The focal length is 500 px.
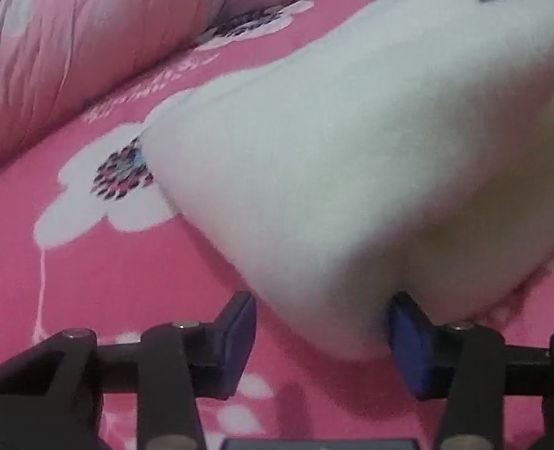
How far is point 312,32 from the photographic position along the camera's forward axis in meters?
0.639

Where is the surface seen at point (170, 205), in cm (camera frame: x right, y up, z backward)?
(-7.9, 1.4, -36.5)

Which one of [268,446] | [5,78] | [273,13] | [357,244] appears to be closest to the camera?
[268,446]

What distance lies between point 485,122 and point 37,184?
473mm

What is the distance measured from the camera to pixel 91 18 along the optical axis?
1.969 ft

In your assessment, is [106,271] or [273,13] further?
[273,13]

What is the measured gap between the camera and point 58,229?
39.6 cm

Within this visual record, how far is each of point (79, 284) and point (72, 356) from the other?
24.9 cm

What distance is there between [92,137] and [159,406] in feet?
1.729

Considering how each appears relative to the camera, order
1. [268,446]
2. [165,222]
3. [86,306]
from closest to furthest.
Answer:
[268,446] < [86,306] < [165,222]

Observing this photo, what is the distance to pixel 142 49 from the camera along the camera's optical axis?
2.235ft

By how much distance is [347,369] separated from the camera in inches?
7.62

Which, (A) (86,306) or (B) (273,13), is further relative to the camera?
(B) (273,13)

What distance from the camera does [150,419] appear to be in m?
0.073

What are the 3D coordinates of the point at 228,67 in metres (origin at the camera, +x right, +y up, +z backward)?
(-0.064, 0.198, -0.611)

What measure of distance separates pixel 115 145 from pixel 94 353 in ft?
1.462

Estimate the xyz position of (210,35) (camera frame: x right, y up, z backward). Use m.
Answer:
(-0.118, 0.320, -0.806)

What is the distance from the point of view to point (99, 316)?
283 mm

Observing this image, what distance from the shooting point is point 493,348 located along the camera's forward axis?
0.299 feet

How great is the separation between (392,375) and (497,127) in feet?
0.325

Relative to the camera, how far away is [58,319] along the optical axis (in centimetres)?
29.1

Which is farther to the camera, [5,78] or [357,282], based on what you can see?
[5,78]
